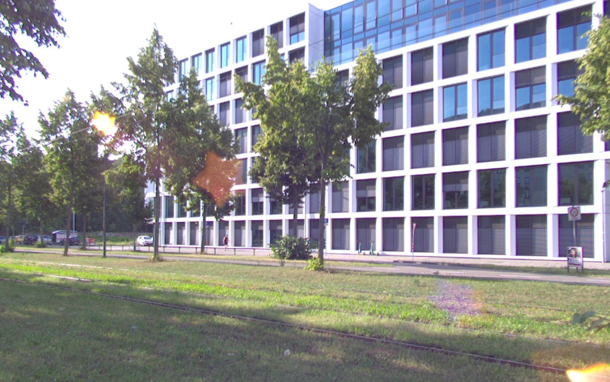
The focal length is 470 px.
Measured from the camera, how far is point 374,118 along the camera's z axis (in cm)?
1640

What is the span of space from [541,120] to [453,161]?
260 inches

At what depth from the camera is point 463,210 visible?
37.1m

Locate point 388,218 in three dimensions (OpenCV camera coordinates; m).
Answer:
(7.21, 2.37, 41.03)

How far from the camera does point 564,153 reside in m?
33.4

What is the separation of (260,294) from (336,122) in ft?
24.8

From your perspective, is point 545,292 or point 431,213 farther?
point 431,213

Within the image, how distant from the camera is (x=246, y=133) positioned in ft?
174

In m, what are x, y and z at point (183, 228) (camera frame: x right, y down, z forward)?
(-15.40, 4.72, 58.70)

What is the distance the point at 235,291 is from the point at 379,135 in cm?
749

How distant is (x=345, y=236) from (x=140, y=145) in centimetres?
2449

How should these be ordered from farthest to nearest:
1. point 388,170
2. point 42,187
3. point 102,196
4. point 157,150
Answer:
point 102,196 → point 388,170 → point 42,187 → point 157,150

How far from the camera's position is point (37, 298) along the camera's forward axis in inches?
395

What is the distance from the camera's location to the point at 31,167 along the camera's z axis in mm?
34214

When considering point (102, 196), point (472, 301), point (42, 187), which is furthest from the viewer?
point (102, 196)

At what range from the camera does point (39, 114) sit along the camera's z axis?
92.6 feet

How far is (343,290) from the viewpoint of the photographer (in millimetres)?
12009

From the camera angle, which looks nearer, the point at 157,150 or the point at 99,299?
the point at 99,299

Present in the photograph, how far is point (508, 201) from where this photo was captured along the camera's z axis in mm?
35215

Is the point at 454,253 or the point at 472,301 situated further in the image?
the point at 454,253

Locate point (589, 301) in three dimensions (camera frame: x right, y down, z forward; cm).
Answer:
(601, 229, 1021)

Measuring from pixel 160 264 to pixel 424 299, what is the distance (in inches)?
574

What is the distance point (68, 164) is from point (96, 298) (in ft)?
71.6
